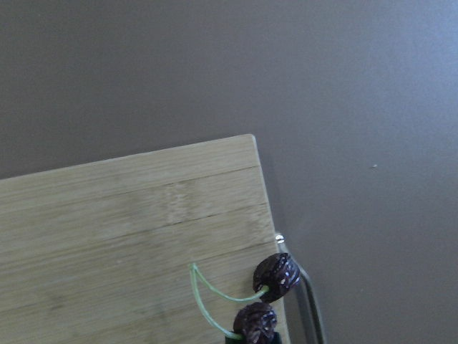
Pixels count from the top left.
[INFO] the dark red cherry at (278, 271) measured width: 2.6 cm
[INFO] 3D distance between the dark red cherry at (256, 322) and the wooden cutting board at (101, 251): 8.7 cm
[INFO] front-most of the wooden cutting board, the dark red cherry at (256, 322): The dark red cherry
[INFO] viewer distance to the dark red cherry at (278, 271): 17.6 cm
